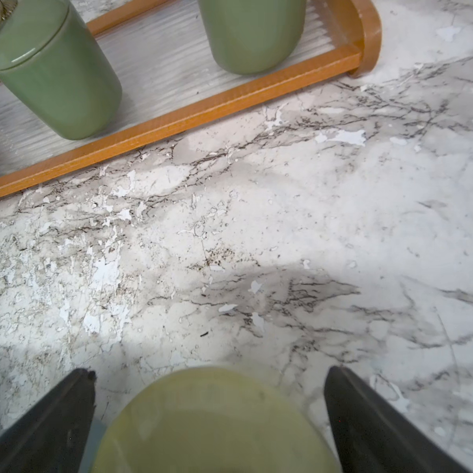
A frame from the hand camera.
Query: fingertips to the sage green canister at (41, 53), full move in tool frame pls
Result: 10.7 centimetres left, 11.0 centimetres up and 14.0 centimetres forward, relative to the hand.
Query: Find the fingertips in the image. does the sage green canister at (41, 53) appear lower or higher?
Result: In the image, the sage green canister at (41, 53) appears higher than the fingertips.
